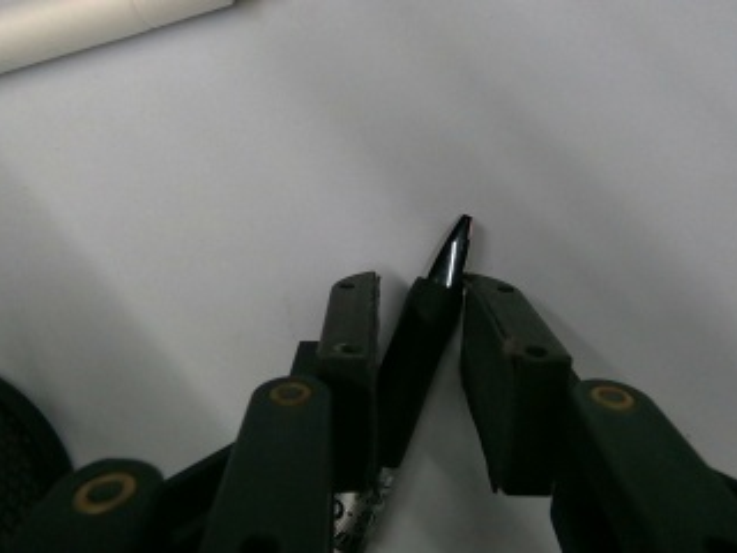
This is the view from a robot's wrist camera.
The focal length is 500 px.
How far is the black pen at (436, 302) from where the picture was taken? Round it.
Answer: Somewhere near 0.10 m.
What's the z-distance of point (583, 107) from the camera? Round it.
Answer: Roughly 0.11 m.
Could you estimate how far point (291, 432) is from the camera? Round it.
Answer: About 0.06 m from the camera.
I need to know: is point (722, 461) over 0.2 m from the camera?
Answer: No.
